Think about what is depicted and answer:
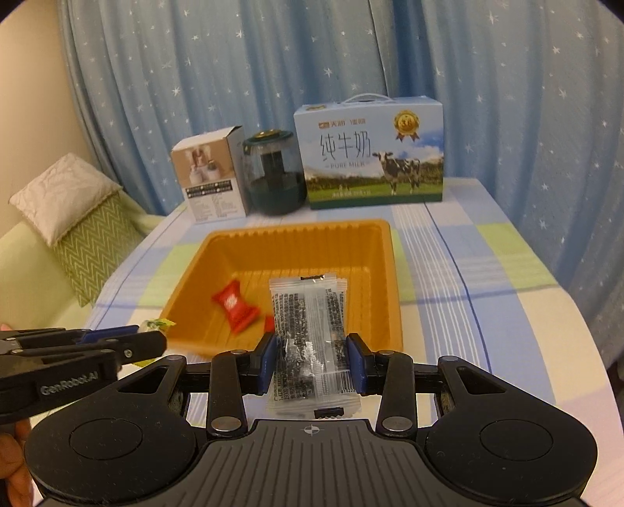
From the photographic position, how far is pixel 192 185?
22.90 inches

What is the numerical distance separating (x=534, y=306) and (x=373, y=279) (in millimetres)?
236

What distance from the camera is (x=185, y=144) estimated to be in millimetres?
548

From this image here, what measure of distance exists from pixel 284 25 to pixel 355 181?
51.8 centimetres

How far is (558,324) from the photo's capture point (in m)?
0.28

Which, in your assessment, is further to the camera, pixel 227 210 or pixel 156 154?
pixel 156 154

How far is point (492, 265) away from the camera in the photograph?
0.38m

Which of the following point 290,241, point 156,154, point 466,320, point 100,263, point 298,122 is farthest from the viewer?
point 156,154

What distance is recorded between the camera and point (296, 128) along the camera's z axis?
19.51 inches

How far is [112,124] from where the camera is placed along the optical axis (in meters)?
1.04

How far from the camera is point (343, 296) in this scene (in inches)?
6.07

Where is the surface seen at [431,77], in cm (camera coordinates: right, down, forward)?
(28.7, -45.9, 54.1)

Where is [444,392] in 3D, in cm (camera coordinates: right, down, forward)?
(3.9, 3.6, 7.3)

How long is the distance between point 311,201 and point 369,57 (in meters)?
0.37

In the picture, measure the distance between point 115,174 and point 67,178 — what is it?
34.8 centimetres

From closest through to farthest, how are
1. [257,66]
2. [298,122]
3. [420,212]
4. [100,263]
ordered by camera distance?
[298,122]
[420,212]
[257,66]
[100,263]

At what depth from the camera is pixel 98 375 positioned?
0.10 meters

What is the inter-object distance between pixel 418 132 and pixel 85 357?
1.841ft

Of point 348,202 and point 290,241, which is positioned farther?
point 348,202

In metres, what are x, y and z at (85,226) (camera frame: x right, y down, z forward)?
(-0.957, -0.183, 0.954)

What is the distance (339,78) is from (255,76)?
0.962ft

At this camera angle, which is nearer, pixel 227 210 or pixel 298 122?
pixel 298 122

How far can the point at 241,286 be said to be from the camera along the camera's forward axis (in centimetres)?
43.7
